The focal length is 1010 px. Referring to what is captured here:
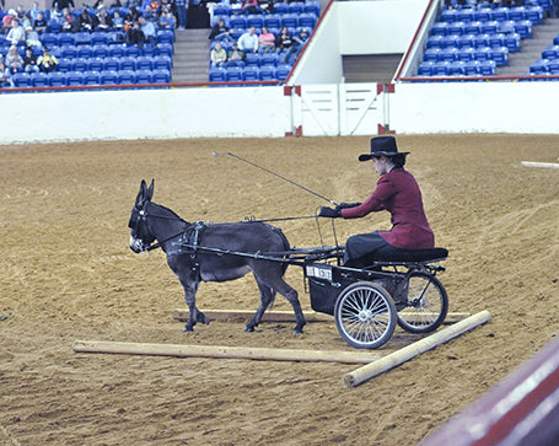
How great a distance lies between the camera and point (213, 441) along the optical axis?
612 cm

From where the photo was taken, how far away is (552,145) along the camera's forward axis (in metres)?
22.6

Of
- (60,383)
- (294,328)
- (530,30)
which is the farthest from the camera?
(530,30)

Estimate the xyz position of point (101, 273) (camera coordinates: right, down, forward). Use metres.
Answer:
(-2.14, 0.61, 12.19)

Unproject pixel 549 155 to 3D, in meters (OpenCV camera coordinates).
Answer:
(5.62, -1.40, 20.78)

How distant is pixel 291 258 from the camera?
8.87m

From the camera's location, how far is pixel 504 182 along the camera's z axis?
690 inches

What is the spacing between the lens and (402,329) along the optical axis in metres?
9.05

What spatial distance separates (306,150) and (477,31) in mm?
10414

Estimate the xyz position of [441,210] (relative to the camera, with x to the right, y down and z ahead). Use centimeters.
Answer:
(248, -19, 1534)

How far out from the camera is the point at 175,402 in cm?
701

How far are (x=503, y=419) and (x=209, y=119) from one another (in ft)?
85.0

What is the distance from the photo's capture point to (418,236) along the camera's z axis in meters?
8.32

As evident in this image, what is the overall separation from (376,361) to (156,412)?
5.35 feet

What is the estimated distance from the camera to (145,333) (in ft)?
30.6

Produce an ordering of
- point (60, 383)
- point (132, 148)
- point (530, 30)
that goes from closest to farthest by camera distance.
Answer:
point (60, 383), point (132, 148), point (530, 30)

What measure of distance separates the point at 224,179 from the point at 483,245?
24.3 feet

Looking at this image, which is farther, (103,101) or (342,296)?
(103,101)

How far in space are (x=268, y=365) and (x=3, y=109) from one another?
2081 centimetres

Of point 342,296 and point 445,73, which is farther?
point 445,73

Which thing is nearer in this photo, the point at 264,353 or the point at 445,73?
the point at 264,353

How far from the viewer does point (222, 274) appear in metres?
9.05

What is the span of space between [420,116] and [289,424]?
20642 millimetres
